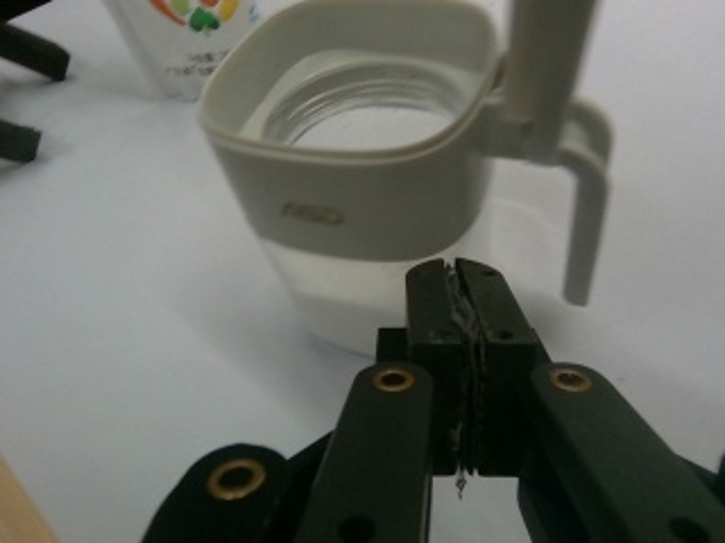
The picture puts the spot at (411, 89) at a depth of 16.7 cm.
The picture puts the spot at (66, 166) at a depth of 30.4 cm.
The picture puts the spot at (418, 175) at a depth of 11.0 cm.
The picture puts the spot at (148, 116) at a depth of 32.2 cm.
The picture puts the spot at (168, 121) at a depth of 31.6 cm.
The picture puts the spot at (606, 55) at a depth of 28.3 cm.
